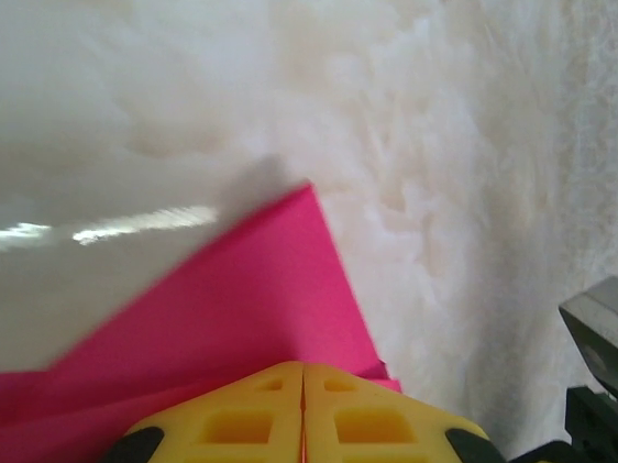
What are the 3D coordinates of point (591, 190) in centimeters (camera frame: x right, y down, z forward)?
(21.5, -3.1, 33.1)

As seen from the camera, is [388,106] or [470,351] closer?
[388,106]

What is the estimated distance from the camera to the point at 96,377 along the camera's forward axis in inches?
2.57

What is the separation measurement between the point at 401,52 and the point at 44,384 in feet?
0.40

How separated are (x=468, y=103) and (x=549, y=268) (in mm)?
139

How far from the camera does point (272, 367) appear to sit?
8.7 centimetres

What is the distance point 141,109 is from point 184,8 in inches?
0.83

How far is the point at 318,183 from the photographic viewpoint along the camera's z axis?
0.10 m

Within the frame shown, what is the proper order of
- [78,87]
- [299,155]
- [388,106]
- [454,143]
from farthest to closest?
1. [454,143]
2. [388,106]
3. [299,155]
4. [78,87]

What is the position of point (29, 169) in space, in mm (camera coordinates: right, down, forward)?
(-40, -9, 60)

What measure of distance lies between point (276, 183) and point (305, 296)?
0.03 meters

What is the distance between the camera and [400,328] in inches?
5.37

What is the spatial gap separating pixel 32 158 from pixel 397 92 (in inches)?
3.92

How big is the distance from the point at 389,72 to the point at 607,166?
13.54 inches

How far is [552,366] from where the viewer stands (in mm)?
269

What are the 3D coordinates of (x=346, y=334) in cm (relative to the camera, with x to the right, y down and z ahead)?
(0.9, 2.6, 10.8)

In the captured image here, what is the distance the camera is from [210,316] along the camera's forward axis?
7.9 centimetres

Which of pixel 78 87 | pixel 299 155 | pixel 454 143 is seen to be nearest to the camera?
pixel 78 87

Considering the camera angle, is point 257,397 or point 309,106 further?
point 309,106

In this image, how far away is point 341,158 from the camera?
11.1 centimetres

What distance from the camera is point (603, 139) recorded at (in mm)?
355

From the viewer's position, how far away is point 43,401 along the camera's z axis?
6.1 cm

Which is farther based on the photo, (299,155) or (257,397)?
(299,155)
